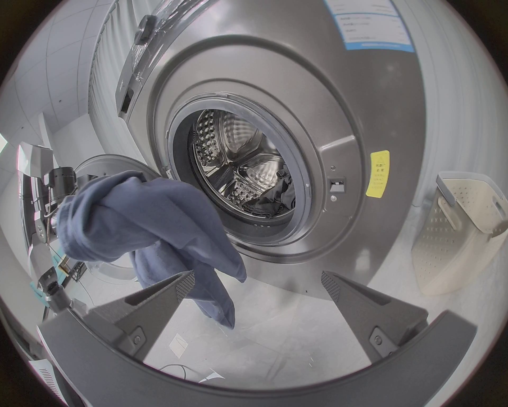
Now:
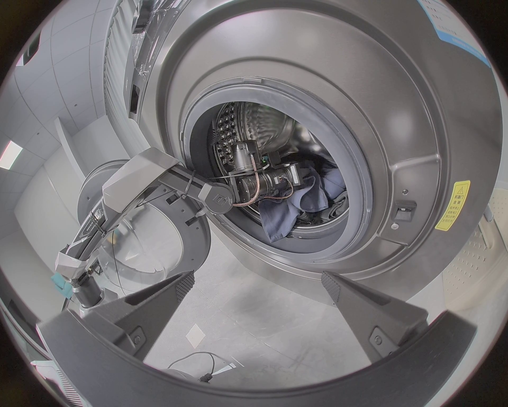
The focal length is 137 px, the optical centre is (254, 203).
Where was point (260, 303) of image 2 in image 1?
[238, 298]
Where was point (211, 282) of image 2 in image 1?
hidden
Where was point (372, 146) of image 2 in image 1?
[302, 137]
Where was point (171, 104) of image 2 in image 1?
[160, 108]
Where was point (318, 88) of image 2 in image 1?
[263, 100]
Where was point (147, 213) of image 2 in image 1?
hidden
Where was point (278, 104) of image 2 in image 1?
[238, 112]
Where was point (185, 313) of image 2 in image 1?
hidden
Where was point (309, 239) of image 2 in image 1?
[275, 226]
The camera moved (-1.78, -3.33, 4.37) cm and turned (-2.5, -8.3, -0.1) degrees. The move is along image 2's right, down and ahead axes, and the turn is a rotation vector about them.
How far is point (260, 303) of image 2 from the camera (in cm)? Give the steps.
In image 1: (238, 298)
Lens distortion: too large to triangulate
Estimated depth ≈ 49.1 cm
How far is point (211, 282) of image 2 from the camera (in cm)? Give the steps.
In image 1: hidden, so can't triangulate
Estimated depth ≈ 66.8 cm
